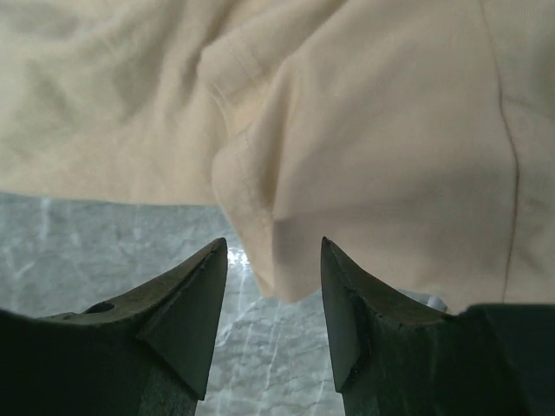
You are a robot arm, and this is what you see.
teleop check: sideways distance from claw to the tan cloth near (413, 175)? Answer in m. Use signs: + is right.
+0.069
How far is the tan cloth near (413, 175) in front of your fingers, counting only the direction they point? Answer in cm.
3.9
